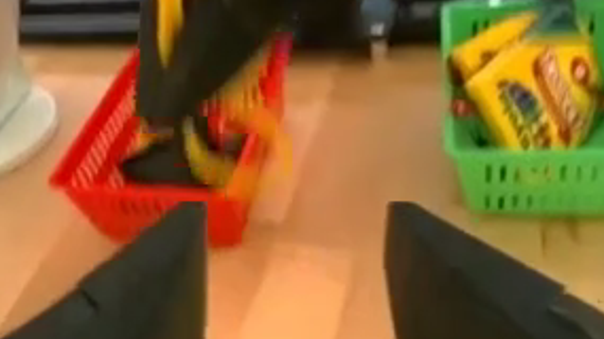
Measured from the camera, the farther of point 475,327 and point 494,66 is point 494,66.
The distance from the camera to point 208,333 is 36.1 cm.
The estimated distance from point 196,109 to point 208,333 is 20.9 cm.
